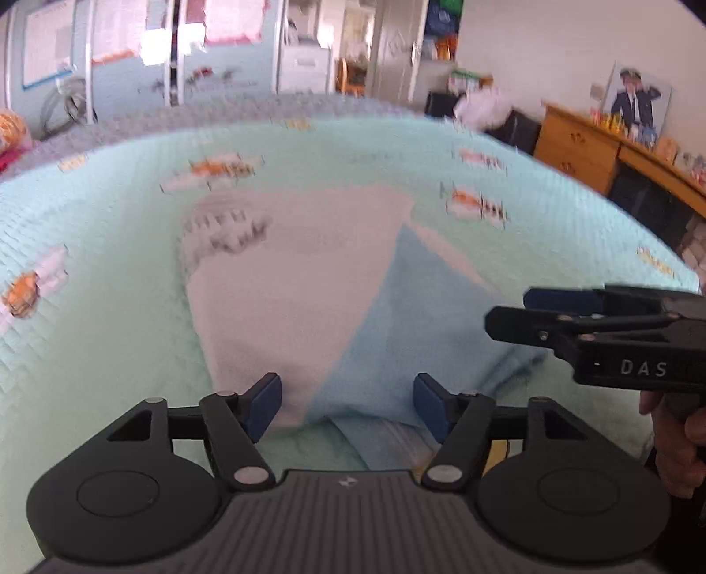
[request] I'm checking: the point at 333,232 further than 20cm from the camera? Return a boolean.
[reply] True
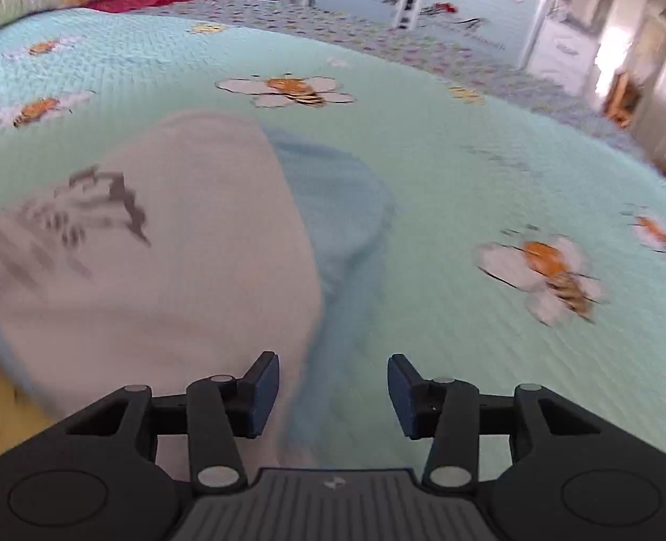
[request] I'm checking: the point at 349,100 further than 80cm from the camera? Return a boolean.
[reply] False
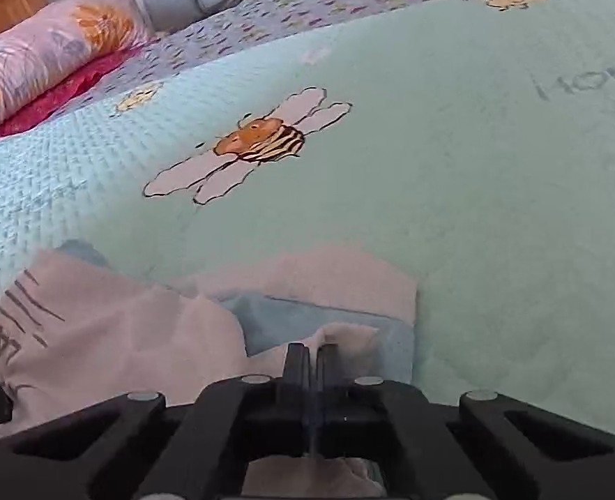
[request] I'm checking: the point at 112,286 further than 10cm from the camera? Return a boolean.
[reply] True
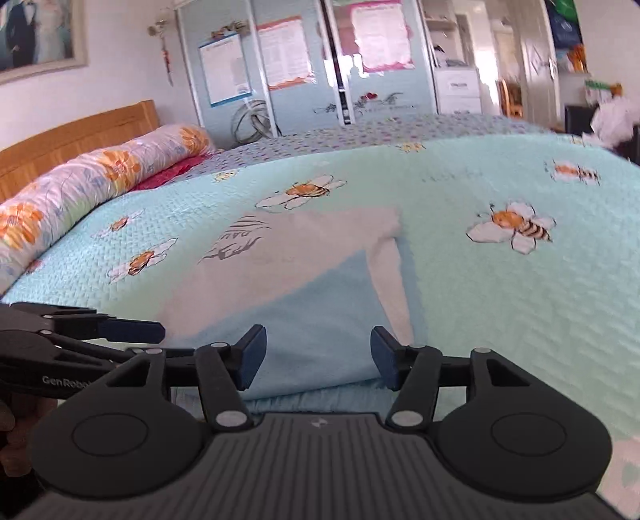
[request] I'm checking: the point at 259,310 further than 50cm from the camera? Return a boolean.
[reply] False
